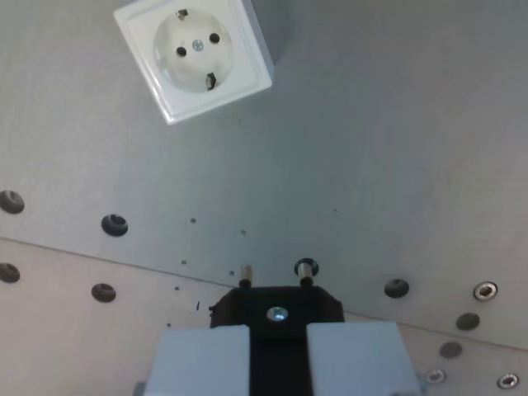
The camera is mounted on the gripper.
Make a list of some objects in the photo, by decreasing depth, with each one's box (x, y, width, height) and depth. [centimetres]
- metal screw: [497, 374, 22, 15]; 42.0 cm
- metal screw: [425, 369, 21, 15]; 41.7 cm
- metal screw: [474, 281, 23, 20]; 37.6 cm
- white power socket: [114, 0, 160, 125]; 26.0 cm
- metal screw: [192, 40, 12, 12]; 25.6 cm

